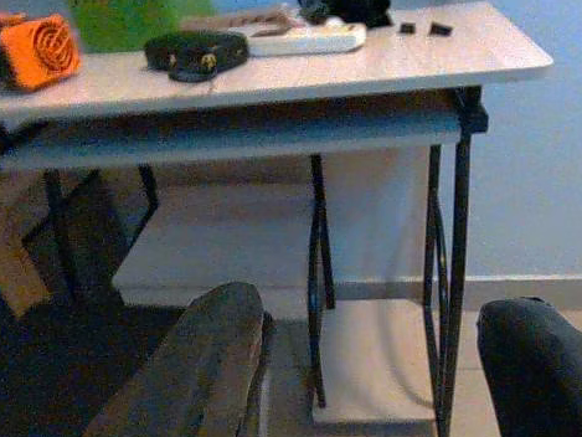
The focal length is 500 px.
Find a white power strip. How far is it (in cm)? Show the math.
Position in the image: (314, 39)
Edges: (249, 44), (365, 37)
Size in pixels = √((365 - 249)² + (44 - 37)²) = 116 px
True size ≈ 13.5 cm
Distance from the camera = focal length × true size / size in pixels = 500 × 13.5 / 116 = 58.2 cm
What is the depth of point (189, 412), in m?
0.063
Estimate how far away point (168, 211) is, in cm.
103.5
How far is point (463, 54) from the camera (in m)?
0.536
